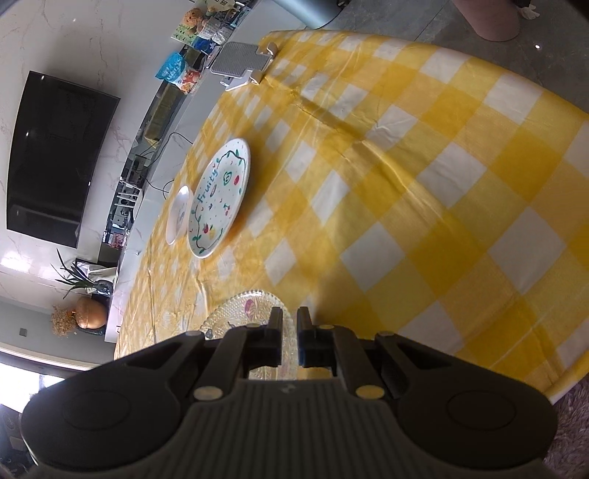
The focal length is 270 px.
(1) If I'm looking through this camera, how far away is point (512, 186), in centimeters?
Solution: About 9.5 centimeters.
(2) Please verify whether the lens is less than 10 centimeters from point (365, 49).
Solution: No.
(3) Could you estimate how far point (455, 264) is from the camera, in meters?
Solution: About 0.112 meters.
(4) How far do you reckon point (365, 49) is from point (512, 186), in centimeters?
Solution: About 17.5 centimeters.
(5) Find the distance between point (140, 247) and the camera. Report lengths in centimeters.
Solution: About 174.6 centimeters.
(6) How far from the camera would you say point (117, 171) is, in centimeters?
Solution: About 156.1 centimeters.
